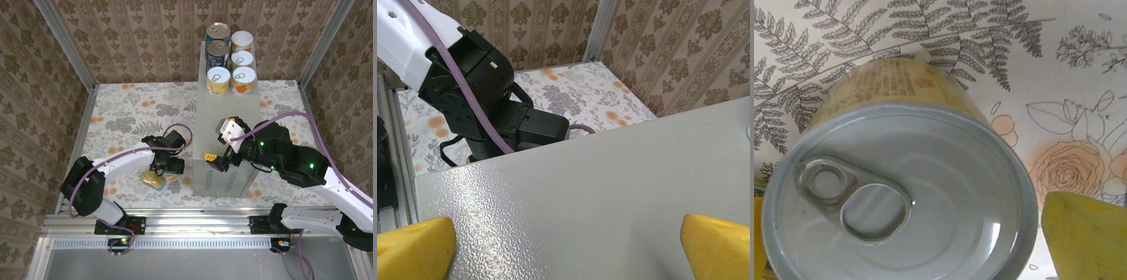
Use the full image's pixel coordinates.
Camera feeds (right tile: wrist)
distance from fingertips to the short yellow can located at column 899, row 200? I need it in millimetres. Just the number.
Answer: 12
